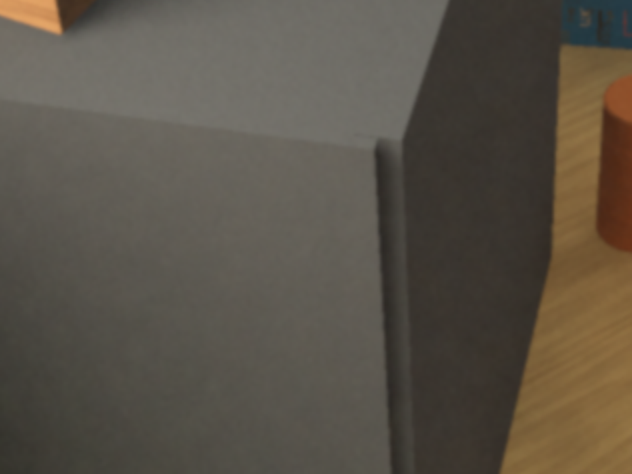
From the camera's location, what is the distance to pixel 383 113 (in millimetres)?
413

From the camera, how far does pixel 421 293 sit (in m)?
0.46

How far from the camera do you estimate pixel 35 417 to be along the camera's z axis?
1.652 ft

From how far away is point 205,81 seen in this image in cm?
42.5

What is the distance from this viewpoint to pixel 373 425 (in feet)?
1.55

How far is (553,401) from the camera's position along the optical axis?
0.71 metres

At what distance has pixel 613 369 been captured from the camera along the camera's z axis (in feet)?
2.35
